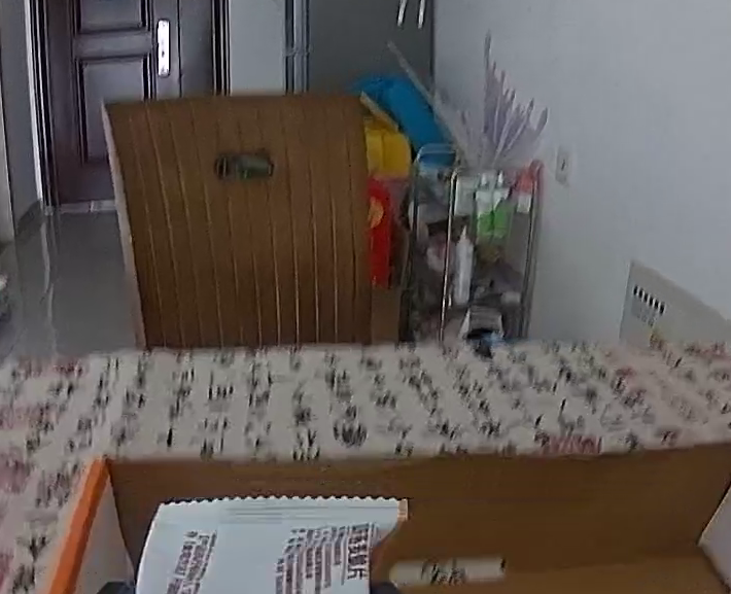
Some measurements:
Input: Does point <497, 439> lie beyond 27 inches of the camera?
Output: nope
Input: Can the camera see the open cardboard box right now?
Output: yep
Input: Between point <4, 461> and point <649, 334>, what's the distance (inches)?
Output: 52.7 inches
